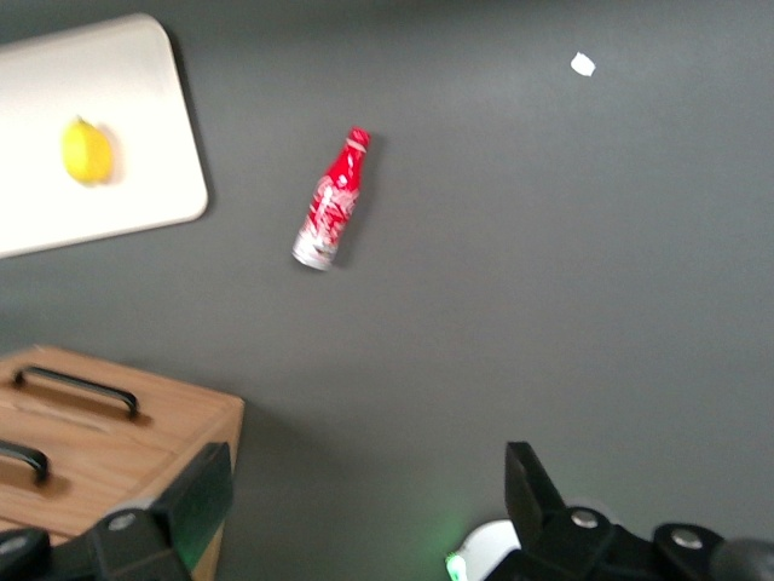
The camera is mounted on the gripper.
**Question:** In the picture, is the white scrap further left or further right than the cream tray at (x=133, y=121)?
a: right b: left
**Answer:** a

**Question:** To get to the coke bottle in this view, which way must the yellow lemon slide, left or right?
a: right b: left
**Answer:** a

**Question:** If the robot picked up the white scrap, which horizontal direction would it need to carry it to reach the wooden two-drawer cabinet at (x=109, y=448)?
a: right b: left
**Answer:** b

